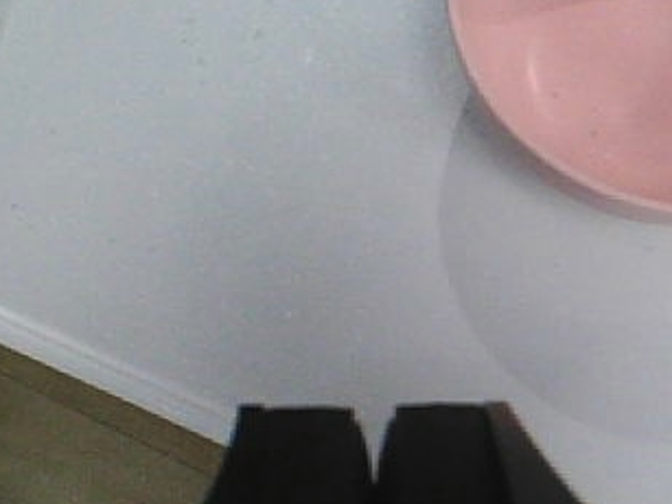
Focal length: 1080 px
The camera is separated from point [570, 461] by 32 centimeters.
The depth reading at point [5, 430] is 113 centimeters.
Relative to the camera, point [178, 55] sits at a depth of 36 centimeters.
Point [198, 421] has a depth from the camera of 32 centimeters.
